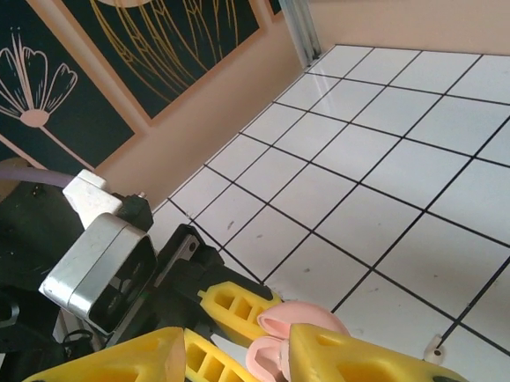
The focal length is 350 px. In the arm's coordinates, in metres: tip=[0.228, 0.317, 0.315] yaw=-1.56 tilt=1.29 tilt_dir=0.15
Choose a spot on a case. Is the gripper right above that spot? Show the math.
Case: at (269, 357)
Going straight down, the gripper lands: below the image
Offset right in the image ≈ -0.018 m
Offset up in the image ≈ 0.028 m
Image right, in the arm's axes = (cos(yaw), sin(yaw)) = (cos(-1.56), sin(-1.56)) = (0.011, -1.000)
Image up, in the arm's axes = (-sin(yaw), cos(yaw)) = (1.000, 0.011)
Move = offset right × image right + offset up × image up = -0.018 × (0.011, -1.000) + 0.028 × (1.000, 0.011) = (0.028, 0.018) m
New position = tip + move = (0.228, 0.317) + (0.028, 0.018) = (0.256, 0.335) m
Distance to move = √(0.028² + 0.018²) = 0.033 m
Lined up (within 0.02 m)? 0.033 ≥ 0.02, so no
